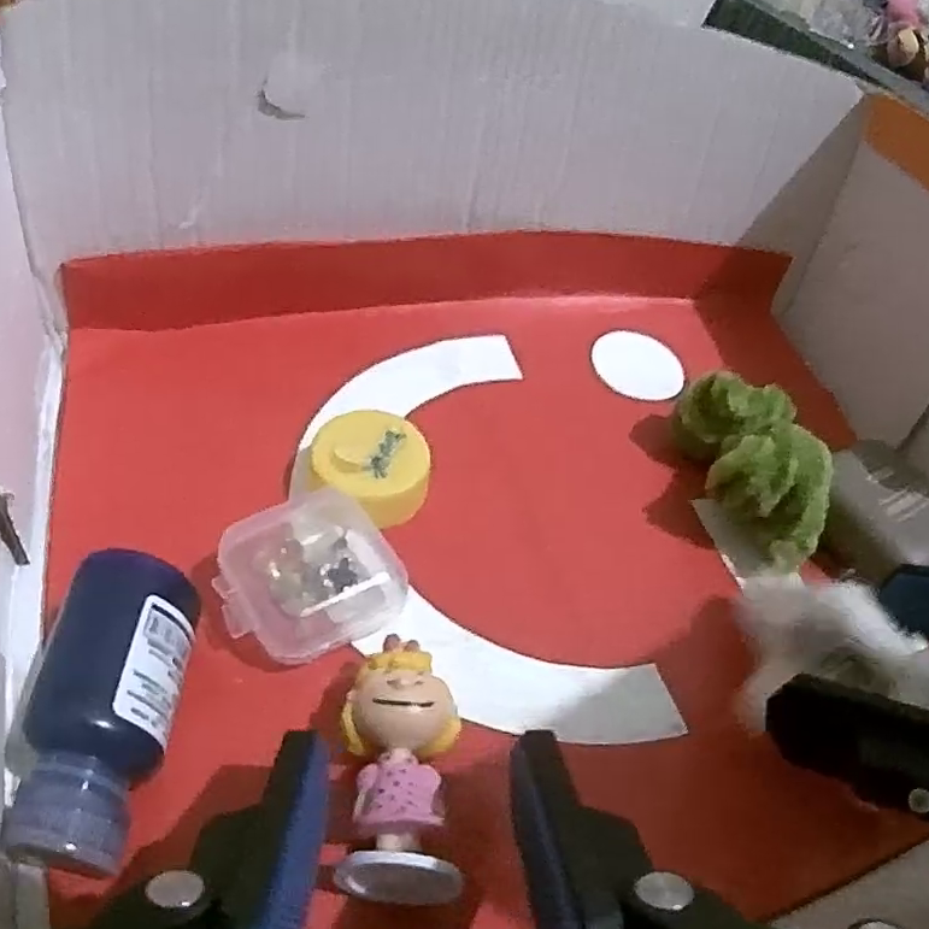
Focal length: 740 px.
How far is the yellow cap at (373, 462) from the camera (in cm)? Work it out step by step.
Actual span ≈ 3.1 cm
Endpoints: (318, 430), (427, 493)
Span in pixels = sqrt((427 - 318)^2 + (493 - 430)^2) = 126 px
Distance from the camera = focal length * actual span / span in pixels = 740 * 3.1 / 126 = 18.2 cm
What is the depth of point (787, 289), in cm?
25.2
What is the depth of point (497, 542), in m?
0.180
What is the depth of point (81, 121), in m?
0.155
